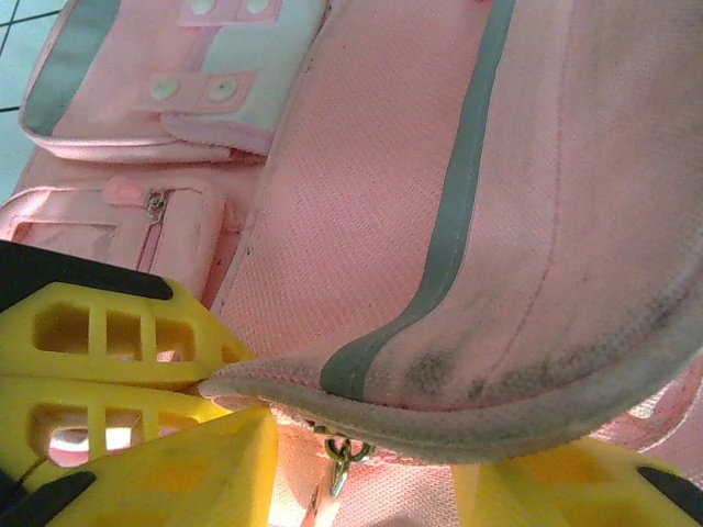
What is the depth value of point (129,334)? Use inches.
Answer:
3.8 in.
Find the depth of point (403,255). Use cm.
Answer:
13.2 cm.
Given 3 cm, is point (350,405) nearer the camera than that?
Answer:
Nope.
